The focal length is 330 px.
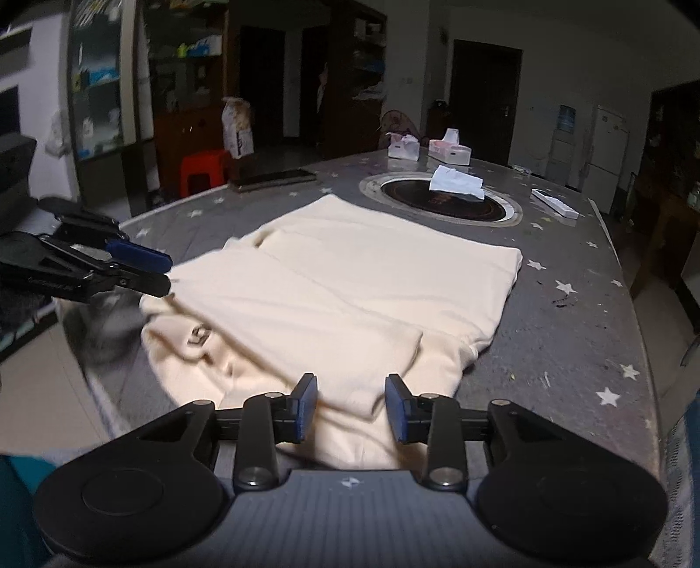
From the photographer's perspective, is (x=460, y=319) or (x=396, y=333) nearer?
(x=396, y=333)

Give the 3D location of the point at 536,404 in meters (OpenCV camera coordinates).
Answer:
(0.129, 0.071, 0.190)

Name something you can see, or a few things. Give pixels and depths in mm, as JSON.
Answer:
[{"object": "cream garment", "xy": [350, 288], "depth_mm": 281}, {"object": "white cloth", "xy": [457, 181], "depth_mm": 651}, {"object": "red stool", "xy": [203, 168], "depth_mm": 1819}, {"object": "grey star-print table", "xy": [568, 314], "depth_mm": 279}, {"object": "round dark inset", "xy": [442, 201], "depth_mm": 550}]

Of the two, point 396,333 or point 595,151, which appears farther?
point 595,151

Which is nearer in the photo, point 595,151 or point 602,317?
point 602,317

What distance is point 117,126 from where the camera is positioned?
1.205 m

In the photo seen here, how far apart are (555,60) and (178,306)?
5247 millimetres

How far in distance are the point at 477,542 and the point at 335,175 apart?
2.211 feet

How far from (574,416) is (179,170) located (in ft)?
7.732

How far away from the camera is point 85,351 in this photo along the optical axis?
20.1 centimetres

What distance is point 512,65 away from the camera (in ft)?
10.793

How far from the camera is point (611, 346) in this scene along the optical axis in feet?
0.784

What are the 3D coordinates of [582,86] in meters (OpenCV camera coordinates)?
(3.208, -2.983, 2.850)

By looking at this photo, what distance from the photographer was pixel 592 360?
225 millimetres

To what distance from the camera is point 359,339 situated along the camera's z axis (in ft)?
0.684

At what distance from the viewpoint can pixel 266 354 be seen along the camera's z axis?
0.192 m

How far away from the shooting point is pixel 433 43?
326.2 cm

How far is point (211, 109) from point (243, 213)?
215.2 cm
